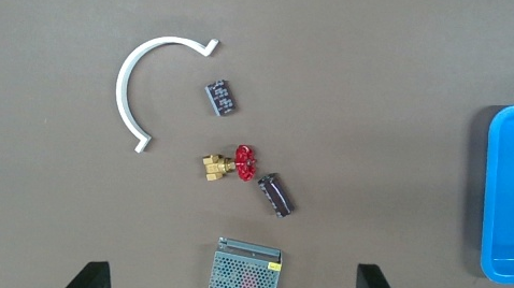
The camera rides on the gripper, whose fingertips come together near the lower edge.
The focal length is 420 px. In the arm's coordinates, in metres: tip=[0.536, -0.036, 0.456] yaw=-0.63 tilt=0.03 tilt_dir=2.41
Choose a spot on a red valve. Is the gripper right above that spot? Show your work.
Red valve: at (245, 161)
Where the gripper would land: (261, 144)
Offset right in the image ≈ -0.021 m
Offset up in the image ≈ -0.019 m
Image right, in the arm's axes = (cos(yaw), sin(yaw)) = (cos(-0.63), sin(-0.63)) = (0.808, -0.589)
Image up, in the arm's axes = (-sin(yaw), cos(yaw)) = (0.589, 0.808)
Move = offset right * image right + offset up * image up = -0.021 * (0.808, -0.589) + (-0.019) * (0.589, 0.808) = (-0.028, -0.003) m
New position = tip + move = (0.536, -0.036) + (-0.028, -0.003) = (0.508, -0.039) m
Length of the move = sqrt((-0.028)^2 + (-0.003)^2) = 0.028 m
Lined up (within 0.02 m)? 0.028 >= 0.02, so no
